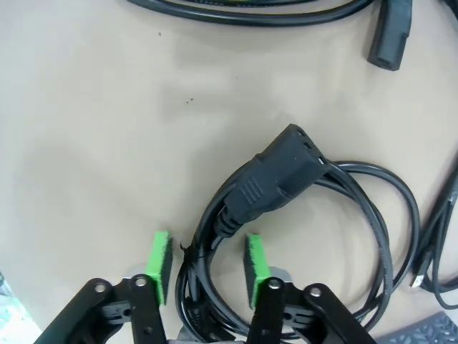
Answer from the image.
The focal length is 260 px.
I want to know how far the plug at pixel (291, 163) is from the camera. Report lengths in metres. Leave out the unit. 0.095
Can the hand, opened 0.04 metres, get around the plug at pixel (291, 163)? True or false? True
